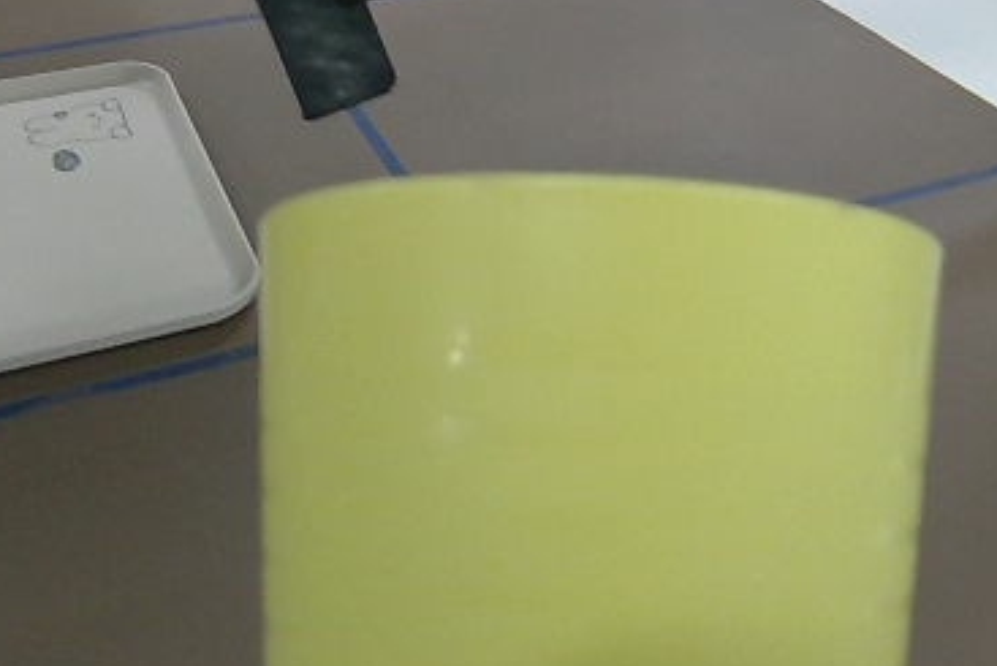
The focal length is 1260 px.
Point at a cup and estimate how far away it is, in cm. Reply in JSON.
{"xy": [596, 422], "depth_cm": 9.5}
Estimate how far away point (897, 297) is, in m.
0.11
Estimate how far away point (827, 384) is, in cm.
10.0
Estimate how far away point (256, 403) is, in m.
0.59
